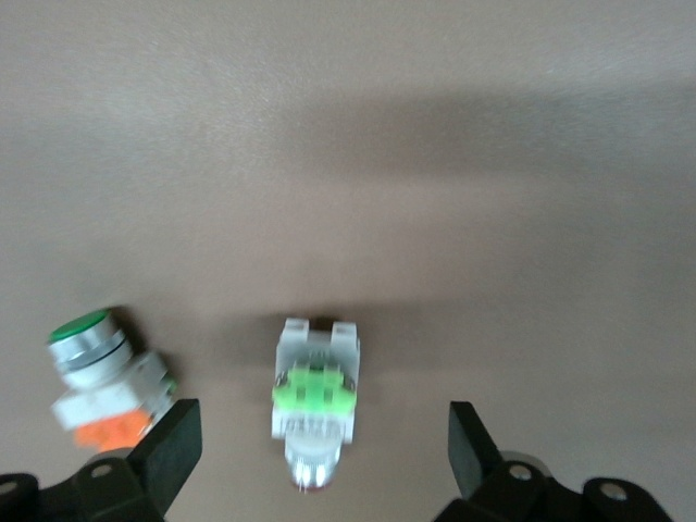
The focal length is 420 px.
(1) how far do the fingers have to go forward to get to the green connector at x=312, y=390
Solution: The green connector at x=312, y=390 is 0.019 m ahead.
